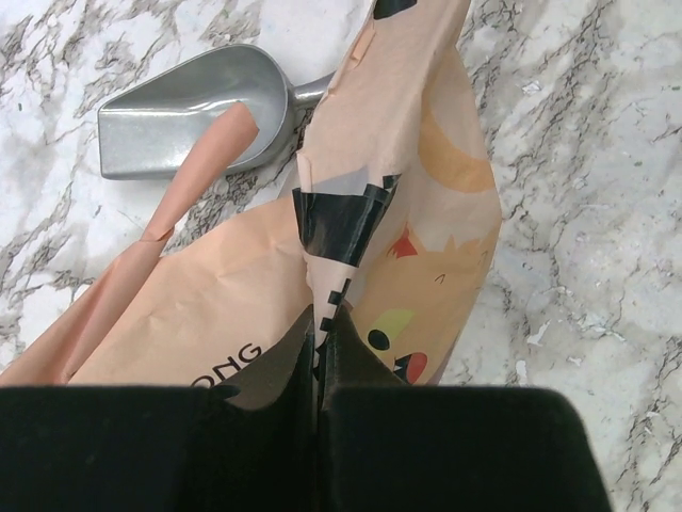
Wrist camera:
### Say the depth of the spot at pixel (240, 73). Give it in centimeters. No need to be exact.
~28 centimeters

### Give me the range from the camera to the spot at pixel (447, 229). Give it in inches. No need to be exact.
~6 inches

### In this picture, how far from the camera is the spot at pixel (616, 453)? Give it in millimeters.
~243 millimeters

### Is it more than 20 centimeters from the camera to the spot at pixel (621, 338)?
yes

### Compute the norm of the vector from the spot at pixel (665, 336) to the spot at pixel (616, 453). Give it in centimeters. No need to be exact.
~7 centimeters

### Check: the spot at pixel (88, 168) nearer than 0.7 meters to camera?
yes

